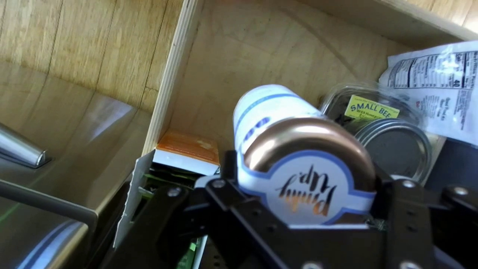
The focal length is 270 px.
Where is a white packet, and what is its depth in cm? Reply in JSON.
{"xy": [430, 74], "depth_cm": 30.5}
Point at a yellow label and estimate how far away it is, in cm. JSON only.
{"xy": [364, 108], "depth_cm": 32.6}
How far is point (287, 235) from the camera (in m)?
0.083
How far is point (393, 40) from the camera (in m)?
0.377
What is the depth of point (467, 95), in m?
0.272
